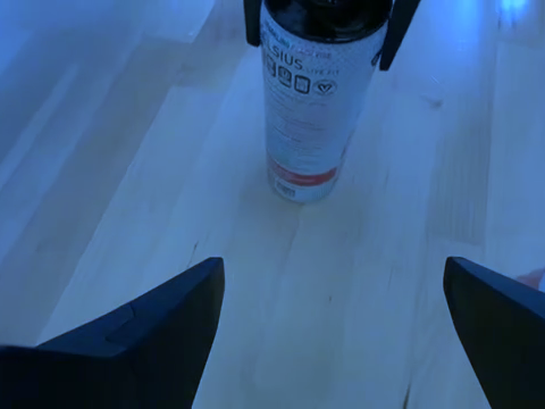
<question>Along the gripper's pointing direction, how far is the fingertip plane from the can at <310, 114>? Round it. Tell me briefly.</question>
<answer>Roughly 9 cm.</answer>
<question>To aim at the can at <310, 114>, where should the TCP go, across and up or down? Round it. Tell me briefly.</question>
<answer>Approximately 0 cm left and 4 cm up.</answer>
